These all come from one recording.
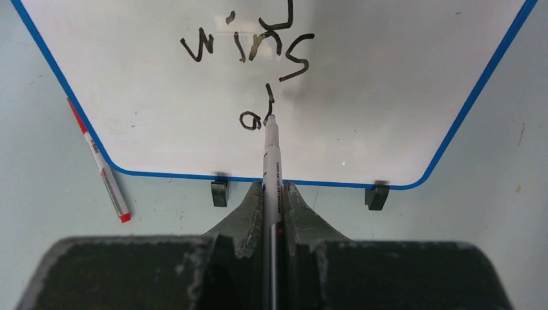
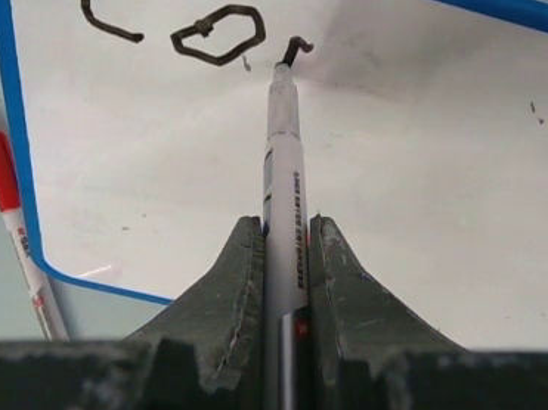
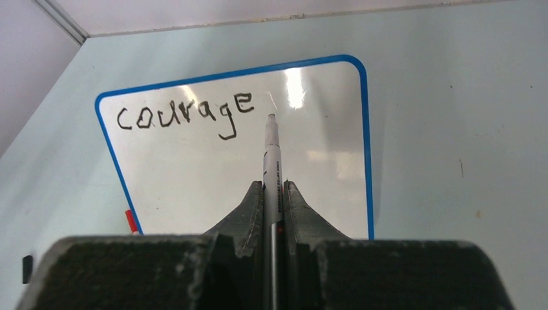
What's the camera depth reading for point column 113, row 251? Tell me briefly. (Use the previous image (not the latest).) Estimated at 11.0 inches.
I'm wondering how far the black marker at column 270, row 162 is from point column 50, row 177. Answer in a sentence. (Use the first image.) I'd say 10.8 inches.
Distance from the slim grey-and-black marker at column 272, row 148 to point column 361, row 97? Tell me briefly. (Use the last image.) About 5.2 inches.
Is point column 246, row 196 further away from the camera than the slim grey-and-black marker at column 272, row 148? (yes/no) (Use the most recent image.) no
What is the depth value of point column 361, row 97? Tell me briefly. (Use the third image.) About 9.8 inches from the camera.
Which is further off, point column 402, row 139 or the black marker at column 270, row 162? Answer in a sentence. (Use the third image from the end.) Point column 402, row 139 is further away.
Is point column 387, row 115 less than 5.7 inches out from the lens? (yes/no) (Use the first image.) no
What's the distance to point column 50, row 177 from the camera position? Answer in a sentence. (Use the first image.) That's 11.4 inches.
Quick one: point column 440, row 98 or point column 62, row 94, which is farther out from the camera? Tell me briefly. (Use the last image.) Probably point column 62, row 94.
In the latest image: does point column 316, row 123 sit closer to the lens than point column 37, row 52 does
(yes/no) yes
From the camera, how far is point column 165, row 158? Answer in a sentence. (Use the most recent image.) The camera is 12.6 inches from point column 165, row 158.
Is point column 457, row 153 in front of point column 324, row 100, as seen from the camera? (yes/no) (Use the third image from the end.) no
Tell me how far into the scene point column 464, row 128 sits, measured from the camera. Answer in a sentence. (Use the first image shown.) I'd estimate 11.4 inches.
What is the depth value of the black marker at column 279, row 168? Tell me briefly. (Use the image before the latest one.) 5.9 inches.
